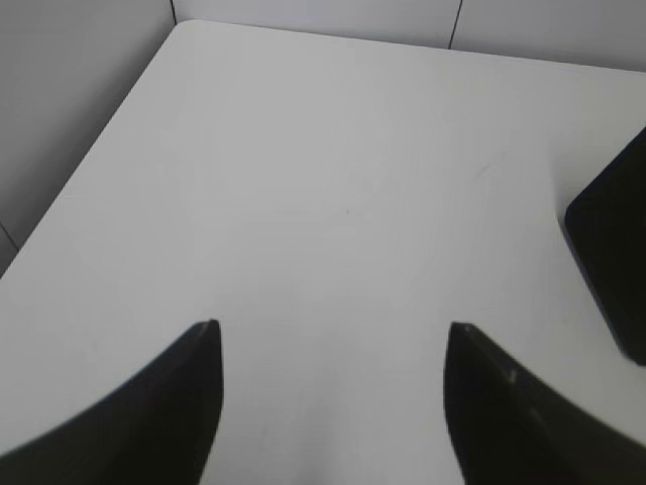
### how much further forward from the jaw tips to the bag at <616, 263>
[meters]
About 0.232 meters.

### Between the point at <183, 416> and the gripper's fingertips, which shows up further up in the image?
The gripper's fingertips.

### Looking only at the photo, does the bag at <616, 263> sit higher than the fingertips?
Yes.

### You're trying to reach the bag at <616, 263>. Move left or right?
Right.

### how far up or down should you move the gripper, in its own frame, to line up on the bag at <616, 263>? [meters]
Down: 0.078 meters.

